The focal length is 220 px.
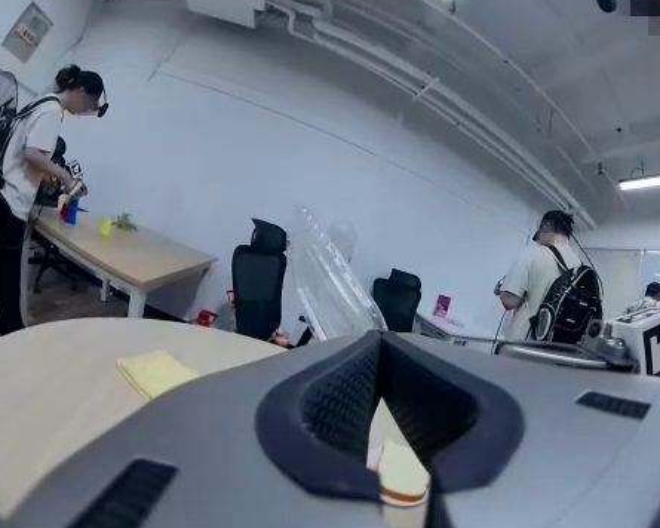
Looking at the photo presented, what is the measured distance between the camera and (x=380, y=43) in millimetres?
1597

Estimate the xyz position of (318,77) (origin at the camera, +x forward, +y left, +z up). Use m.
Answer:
(1.771, 0.194, 1.808)

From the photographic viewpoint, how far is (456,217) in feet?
7.050

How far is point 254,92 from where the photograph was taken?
67.63 inches

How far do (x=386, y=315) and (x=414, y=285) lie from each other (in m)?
0.377

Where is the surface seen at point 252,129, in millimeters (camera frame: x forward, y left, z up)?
(1767, 730, 1155)

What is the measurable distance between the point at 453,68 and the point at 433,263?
225.2 centimetres

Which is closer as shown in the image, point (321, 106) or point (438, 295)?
point (321, 106)

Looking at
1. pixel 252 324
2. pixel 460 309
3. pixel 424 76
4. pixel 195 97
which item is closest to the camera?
pixel 252 324

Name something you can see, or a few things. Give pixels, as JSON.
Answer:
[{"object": "container", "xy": [332, 279]}]

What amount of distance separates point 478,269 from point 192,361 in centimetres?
269.8

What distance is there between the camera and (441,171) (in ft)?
6.762

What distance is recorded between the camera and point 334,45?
4.426 ft

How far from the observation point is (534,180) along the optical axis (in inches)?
74.27

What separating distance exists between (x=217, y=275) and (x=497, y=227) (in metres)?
3.085

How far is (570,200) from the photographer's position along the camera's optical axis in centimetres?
187.6

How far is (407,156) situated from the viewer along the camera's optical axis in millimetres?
1987
